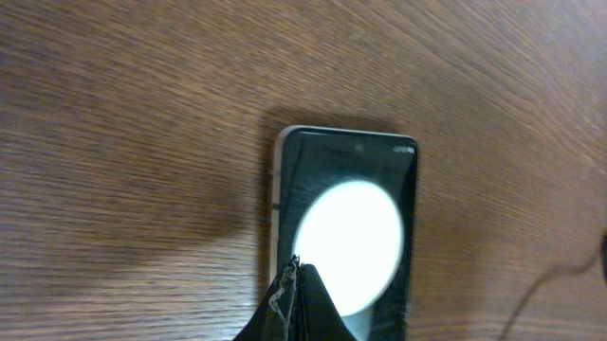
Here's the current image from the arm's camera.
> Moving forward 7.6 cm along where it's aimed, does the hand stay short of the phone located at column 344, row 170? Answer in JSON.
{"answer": false}
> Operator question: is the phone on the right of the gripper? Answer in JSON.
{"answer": true}
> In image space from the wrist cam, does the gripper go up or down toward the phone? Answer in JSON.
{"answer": "up"}
